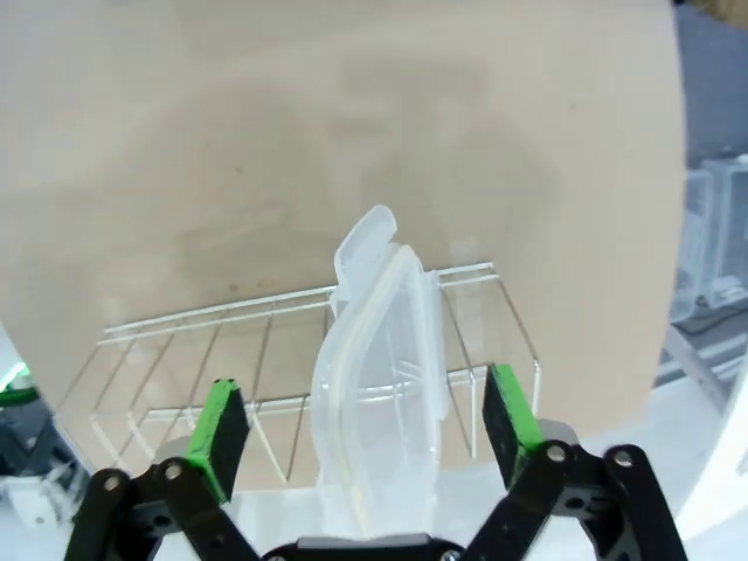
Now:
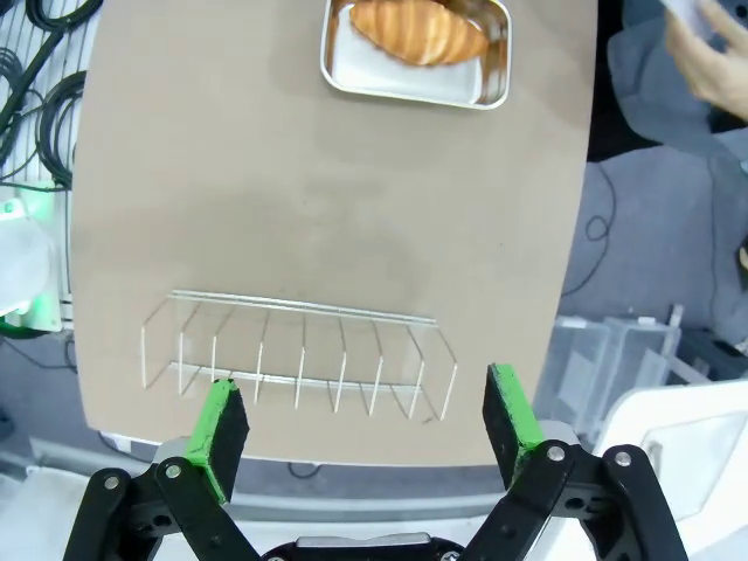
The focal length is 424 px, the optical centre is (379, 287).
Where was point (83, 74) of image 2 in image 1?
out of view
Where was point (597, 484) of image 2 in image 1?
on the gripper
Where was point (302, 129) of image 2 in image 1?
[158, 41]
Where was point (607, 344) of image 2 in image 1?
[712, 193]
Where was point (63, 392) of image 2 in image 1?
hidden
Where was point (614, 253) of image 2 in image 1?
[692, 84]
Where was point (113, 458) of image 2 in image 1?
hidden
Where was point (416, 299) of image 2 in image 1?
[440, 237]
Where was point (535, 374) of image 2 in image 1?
[667, 301]
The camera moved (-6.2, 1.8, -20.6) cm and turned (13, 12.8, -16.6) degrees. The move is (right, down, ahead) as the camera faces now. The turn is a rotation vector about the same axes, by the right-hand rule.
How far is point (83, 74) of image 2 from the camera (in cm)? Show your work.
Same point in image 1: out of view, so can't triangulate
Estimated depth ≈ 48.5 cm
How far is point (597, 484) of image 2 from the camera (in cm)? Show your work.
Same point in image 1: it moves with the camera, so can't triangulate
Estimated depth ≈ 8.5 cm
